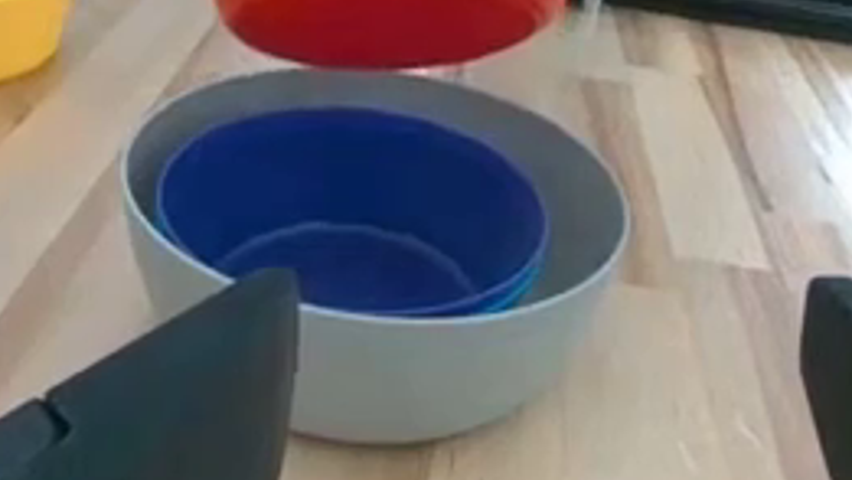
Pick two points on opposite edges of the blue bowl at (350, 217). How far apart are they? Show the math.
Physical span ≈ 12.2 cm
Opposite edges: (157, 198), (548, 224)
Span in pixels = √((548 - 157)² + (224 - 198)²) = 392 px
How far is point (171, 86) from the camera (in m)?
0.50
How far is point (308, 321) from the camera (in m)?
0.27
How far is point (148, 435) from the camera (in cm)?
7.0
